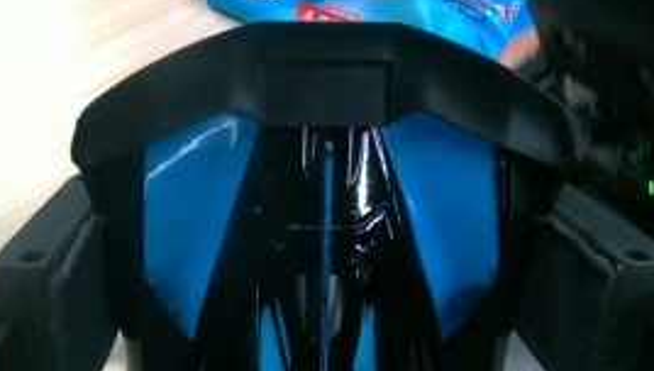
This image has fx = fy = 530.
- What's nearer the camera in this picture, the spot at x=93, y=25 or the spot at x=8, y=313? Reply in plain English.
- Depth-wise, of the spot at x=93, y=25 and the spot at x=8, y=313, the nearer is the spot at x=8, y=313.
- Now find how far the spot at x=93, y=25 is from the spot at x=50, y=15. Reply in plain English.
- The spot at x=93, y=25 lies at a distance from the spot at x=50, y=15 of about 2.8 cm.
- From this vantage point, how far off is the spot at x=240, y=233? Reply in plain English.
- In camera coordinates, the spot at x=240, y=233 has a depth of 7.5 cm.
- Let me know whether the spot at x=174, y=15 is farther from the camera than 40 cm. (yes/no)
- No.
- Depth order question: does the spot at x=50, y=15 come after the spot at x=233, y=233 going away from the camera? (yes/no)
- Yes.
